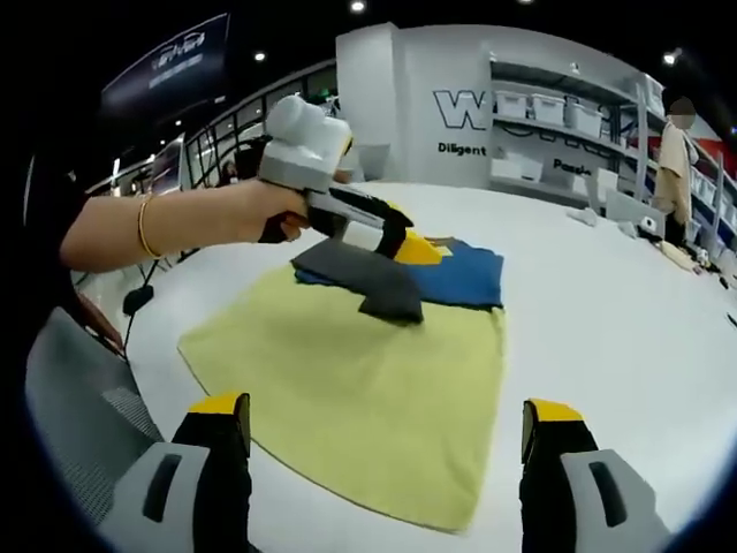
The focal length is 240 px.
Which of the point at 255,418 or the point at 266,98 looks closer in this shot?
the point at 255,418

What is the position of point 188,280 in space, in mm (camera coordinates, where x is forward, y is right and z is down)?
(401, -415, -16)

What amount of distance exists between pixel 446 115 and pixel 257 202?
2715 millimetres

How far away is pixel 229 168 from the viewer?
2.296m

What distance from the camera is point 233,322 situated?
0.927 feet

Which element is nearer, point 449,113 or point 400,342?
point 400,342

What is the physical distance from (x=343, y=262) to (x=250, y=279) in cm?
16.9

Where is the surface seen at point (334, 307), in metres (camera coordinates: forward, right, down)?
(0.300, -0.059, 0.024)

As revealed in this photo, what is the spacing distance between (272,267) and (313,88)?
391.6cm

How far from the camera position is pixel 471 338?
24.0 cm

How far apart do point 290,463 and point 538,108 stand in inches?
91.55

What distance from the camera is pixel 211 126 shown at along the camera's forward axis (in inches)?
143.75

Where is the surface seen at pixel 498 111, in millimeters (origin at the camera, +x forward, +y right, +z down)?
(1448, 964, -1469)

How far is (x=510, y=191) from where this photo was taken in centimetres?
209.0

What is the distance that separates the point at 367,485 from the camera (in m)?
0.126

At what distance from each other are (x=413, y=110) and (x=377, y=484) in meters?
2.941

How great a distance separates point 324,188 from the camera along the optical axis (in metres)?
0.186

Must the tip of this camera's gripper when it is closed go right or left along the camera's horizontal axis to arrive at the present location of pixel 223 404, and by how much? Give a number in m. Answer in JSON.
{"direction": "left", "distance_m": 0.080}

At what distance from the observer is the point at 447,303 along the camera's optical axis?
11.44 inches

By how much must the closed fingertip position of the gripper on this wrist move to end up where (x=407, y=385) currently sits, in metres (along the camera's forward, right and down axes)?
(0.072, 0.011, 0.029)

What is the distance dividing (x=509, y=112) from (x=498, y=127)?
1.844 feet

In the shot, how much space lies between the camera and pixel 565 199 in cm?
184.3

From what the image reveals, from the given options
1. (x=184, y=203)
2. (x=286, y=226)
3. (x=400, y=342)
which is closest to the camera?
(x=184, y=203)

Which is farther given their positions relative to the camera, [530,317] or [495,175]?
[495,175]

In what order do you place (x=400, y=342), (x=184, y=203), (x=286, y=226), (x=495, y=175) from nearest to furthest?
(x=184, y=203) → (x=286, y=226) → (x=400, y=342) → (x=495, y=175)

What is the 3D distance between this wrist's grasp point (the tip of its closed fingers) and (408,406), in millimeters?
68

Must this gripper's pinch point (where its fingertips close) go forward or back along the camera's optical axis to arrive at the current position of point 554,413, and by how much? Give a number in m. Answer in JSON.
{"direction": "back", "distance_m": 0.054}
